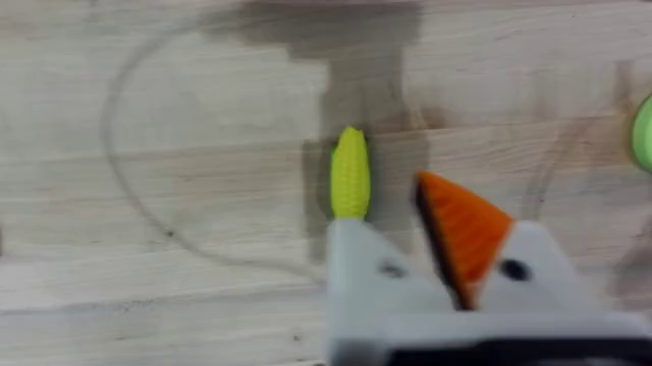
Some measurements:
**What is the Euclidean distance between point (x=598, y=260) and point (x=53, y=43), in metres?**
Roughly 0.521 metres

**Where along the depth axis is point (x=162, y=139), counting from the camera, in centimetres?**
Roughly 31.7 centimetres

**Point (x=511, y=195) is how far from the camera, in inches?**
Roughly 13.4 inches

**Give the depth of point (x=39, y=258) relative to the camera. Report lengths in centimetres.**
Roughly 32.9 centimetres

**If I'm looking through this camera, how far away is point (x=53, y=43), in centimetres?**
Roughly 29.9 centimetres

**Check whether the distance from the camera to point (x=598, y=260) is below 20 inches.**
Yes

